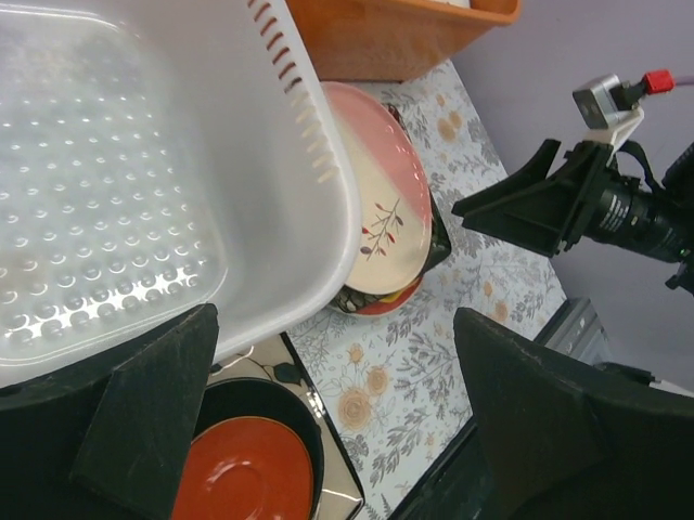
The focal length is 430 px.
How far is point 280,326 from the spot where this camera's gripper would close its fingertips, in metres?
0.10

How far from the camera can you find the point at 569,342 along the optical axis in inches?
27.63

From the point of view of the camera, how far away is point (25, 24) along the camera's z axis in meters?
0.34

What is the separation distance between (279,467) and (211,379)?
0.284ft

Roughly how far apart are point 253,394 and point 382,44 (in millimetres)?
373

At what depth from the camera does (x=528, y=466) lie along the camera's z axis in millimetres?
91

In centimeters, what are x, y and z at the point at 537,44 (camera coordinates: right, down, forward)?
(31.2, -34.4, 66.1)

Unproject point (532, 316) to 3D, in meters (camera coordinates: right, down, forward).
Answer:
(0.302, 0.082, 0.657)

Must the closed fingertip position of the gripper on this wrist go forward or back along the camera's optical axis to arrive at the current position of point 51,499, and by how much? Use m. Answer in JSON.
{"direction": "back", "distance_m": 0.082}

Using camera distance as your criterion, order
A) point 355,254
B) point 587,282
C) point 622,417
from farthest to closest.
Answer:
1. point 587,282
2. point 355,254
3. point 622,417

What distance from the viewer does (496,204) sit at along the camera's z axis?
1.218 feet

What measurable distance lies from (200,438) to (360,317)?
21.6 centimetres

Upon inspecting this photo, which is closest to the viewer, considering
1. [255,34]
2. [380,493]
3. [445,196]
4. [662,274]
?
[255,34]

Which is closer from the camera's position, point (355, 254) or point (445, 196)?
point (355, 254)

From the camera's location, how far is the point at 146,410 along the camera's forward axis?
3.72 inches

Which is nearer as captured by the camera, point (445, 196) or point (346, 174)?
point (346, 174)

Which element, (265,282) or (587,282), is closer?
(265,282)

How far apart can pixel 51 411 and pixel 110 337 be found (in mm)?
285

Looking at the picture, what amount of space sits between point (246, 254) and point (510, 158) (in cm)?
57.4

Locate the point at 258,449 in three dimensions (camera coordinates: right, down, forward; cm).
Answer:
(-6.0, 13.9, 31.7)

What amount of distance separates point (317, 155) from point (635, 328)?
28.04 inches

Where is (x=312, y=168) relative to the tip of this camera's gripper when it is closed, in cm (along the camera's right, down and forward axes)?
(-1.7, -8.7, 15.6)

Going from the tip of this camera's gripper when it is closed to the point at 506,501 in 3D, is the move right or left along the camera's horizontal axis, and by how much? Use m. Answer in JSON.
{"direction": "right", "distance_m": 0.042}

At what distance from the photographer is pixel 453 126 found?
2.189ft

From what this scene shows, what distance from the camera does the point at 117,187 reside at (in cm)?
34.8

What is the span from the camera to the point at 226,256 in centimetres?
38.1

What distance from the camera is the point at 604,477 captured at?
66mm
